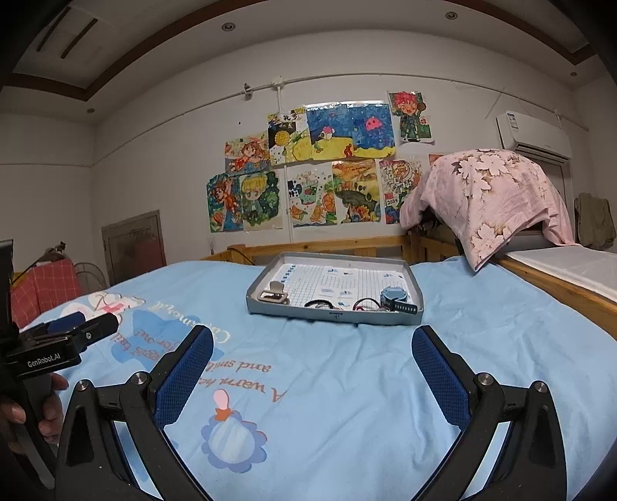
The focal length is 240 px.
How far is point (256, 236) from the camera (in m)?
1.444
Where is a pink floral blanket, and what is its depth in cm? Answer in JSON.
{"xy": [489, 195], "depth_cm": 49.2}
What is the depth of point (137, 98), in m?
1.370
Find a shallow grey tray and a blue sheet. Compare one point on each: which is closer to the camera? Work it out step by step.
Shallow grey tray: at (300, 258), depth ~ 67.6 cm
Blue sheet: at (322, 411), depth ~ 21.9 cm
Compare the depths: 21.9 < 67.6
Answer: blue sheet
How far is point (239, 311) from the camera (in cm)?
48.1
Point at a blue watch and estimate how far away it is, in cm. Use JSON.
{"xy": [393, 298], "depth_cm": 43.1}
